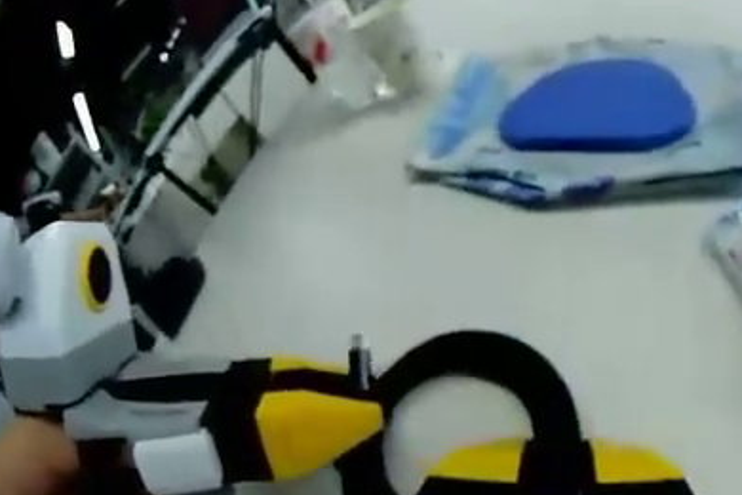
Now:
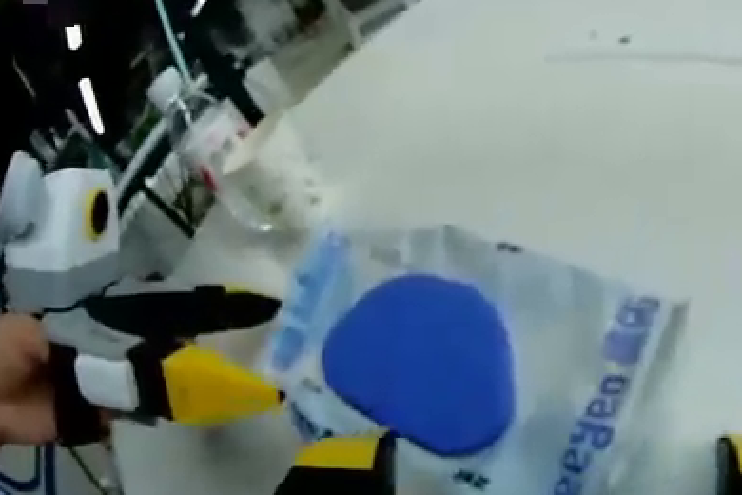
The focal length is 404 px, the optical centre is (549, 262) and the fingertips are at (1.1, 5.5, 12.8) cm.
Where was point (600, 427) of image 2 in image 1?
out of view
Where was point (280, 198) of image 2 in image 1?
[412, 49]
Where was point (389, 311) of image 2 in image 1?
[560, 85]
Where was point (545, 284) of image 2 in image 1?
[693, 53]
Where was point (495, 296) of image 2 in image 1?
[659, 61]
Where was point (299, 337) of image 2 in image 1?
[460, 132]
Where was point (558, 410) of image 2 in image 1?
[731, 102]
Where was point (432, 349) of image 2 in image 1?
[617, 91]
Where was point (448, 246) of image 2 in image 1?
[601, 46]
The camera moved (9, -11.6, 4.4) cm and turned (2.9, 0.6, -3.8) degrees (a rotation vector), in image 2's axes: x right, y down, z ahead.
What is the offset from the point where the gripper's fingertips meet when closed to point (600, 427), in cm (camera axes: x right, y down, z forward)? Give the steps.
In image 1: out of view, so can't triangulate
Depth by eye ≈ 11.8 cm
Right of the camera ≈ 1.6 cm
Down from the camera ≈ 5.1 cm
From the fingertips = (right, down, depth) - fingertips = (1.6, 5.1, 11.8) - (1.1, 5.5, 12.8) = (0.5, -0.4, -1.0) cm
If I closed now, would that point be between the fingertips? yes
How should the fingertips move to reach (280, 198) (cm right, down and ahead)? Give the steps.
In image 1: (412, 49)
Lens distortion: too large to triangulate
Depth by eye ≈ 23.6 cm
Right of the camera ≈ -18.9 cm
Down from the camera ≈ -4.5 cm
From the fingertips = (right, down, depth) - fingertips = (-18.9, -4.5, 23.6) - (1.1, 5.5, 12.8) = (-20.0, -10.0, 10.8) cm
If I closed now, would that point be between the fingertips? no
